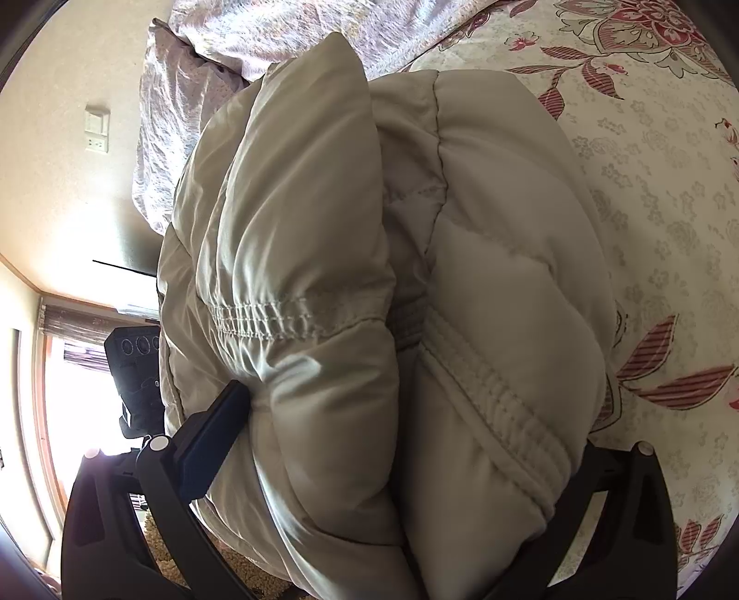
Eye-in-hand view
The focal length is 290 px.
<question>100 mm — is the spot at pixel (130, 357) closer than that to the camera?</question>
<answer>no</answer>
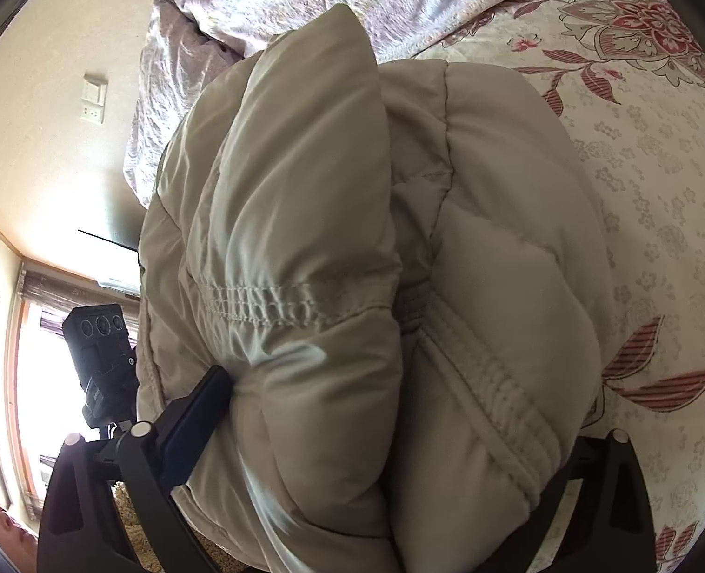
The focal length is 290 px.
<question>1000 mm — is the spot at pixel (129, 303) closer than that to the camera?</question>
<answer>no</answer>
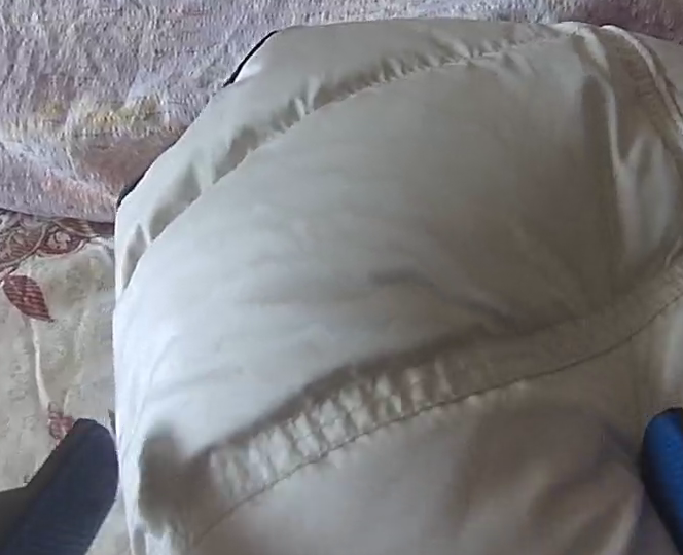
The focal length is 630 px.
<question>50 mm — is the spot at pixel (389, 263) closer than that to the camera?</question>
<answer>no</answer>
